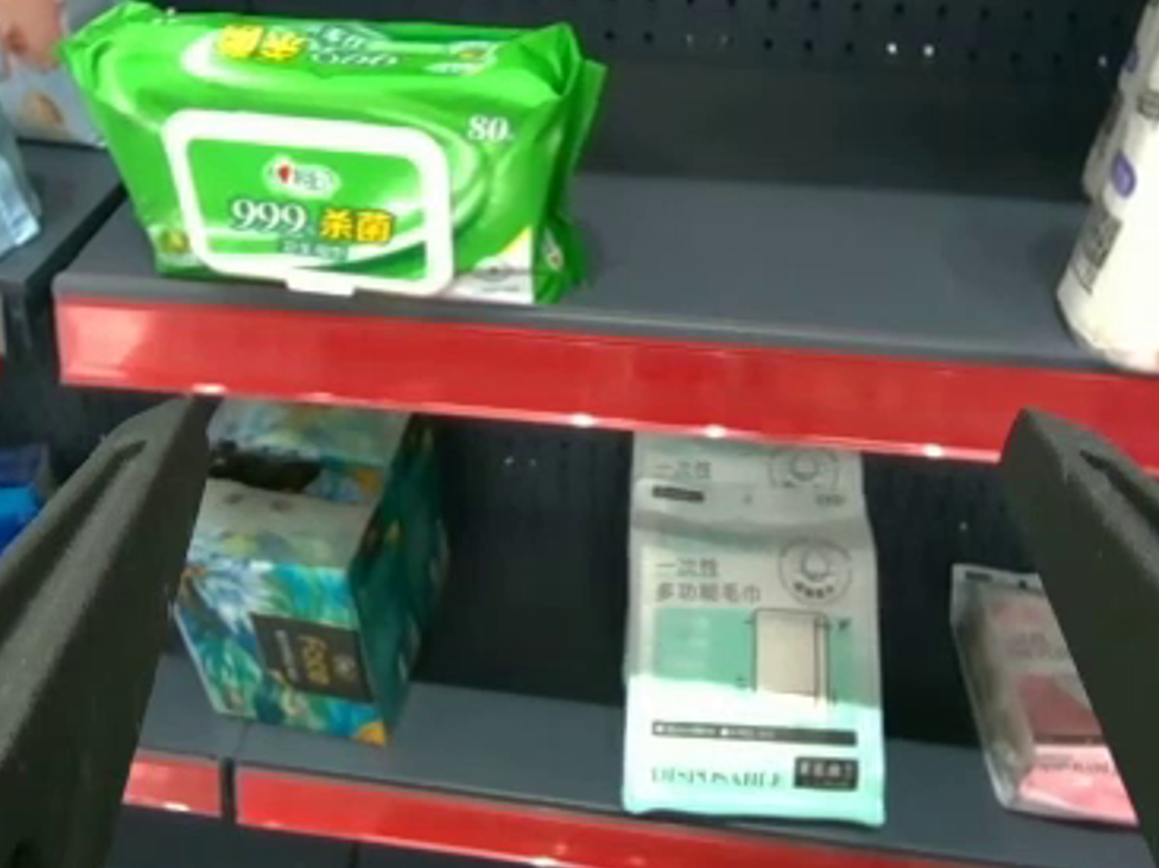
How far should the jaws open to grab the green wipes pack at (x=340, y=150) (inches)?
roughly 4.1 inches
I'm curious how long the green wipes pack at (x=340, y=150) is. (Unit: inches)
roughly 7.1 inches
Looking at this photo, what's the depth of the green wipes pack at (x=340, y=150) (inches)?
roughly 15.5 inches
